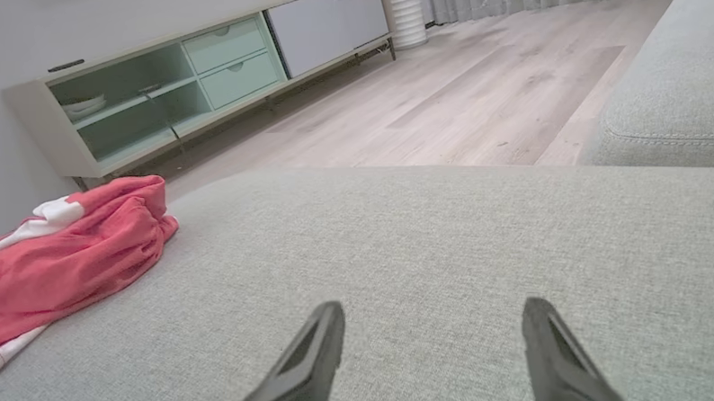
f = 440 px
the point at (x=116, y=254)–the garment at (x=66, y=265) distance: 31 millimetres.
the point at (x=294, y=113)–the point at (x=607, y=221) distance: 2346 millimetres.
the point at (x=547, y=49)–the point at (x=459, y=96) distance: 684 millimetres.
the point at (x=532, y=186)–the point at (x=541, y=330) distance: 239 millimetres.
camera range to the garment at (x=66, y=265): 333 millimetres.
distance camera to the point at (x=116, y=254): 350 millimetres.
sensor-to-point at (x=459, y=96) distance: 1924 millimetres.
